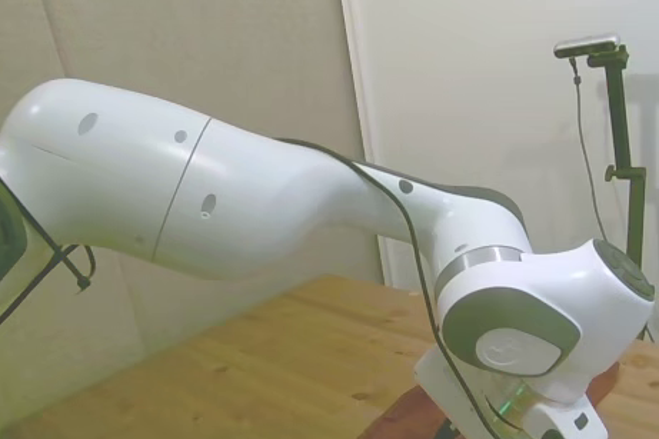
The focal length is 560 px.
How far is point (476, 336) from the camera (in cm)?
42.7
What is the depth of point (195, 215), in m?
0.345
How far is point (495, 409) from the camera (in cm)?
53.3
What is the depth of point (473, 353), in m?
0.435
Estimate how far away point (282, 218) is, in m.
0.375
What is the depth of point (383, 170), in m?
0.500
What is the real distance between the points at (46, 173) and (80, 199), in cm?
2.3
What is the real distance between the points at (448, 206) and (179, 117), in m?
0.243
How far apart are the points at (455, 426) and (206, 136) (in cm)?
40.2
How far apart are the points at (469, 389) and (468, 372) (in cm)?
2.0
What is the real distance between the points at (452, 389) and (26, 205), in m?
0.412
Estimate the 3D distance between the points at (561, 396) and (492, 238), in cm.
15.3
